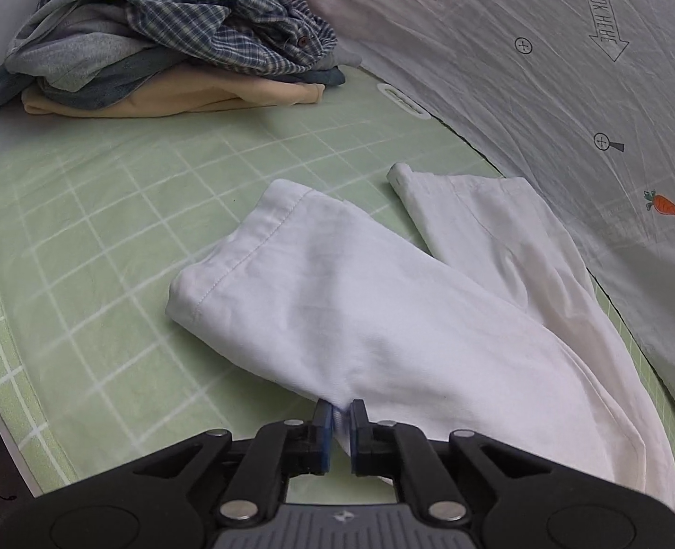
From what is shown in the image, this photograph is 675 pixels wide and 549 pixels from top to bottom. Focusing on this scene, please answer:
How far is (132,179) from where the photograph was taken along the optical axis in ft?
0.773

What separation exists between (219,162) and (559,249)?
397 mm

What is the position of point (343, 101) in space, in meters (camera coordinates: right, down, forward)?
(0.007, -0.225, 0.420)

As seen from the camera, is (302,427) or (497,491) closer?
(497,491)

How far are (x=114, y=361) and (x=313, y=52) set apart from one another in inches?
13.21

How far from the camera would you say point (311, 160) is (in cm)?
32.0

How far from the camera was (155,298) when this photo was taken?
19.2cm

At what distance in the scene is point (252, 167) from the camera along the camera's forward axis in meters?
0.287

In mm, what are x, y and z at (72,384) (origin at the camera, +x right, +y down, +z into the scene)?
(-144, 53, 145)

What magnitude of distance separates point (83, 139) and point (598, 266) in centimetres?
69.9

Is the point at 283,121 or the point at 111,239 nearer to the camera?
the point at 111,239

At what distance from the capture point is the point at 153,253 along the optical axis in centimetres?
20.8

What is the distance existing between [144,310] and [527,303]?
12.69 inches

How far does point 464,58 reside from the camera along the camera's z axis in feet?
1.536

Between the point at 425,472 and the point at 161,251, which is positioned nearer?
the point at 425,472

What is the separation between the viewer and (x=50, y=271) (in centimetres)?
17.3

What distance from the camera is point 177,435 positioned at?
0.505ft
